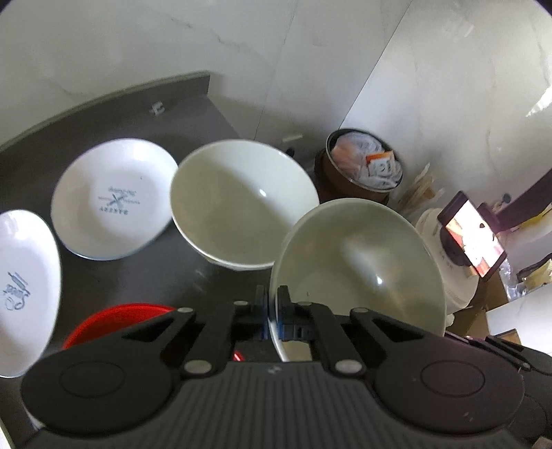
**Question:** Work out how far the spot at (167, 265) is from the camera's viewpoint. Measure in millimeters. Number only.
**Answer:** 276

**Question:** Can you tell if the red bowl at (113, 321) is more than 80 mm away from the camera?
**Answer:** Yes.

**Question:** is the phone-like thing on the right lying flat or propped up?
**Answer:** propped up at an angle

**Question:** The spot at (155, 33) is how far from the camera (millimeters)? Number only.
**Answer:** 280

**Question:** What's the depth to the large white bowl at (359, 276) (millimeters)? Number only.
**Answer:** 216

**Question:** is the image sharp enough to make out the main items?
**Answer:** Yes, the main items are reasonably clear, though it's a bit soft overall.

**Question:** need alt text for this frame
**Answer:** A black gripper reaches over a dark surface with white and red dishes next to a marbled wall.

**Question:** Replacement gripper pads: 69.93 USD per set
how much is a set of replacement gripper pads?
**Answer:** 69.93 USD

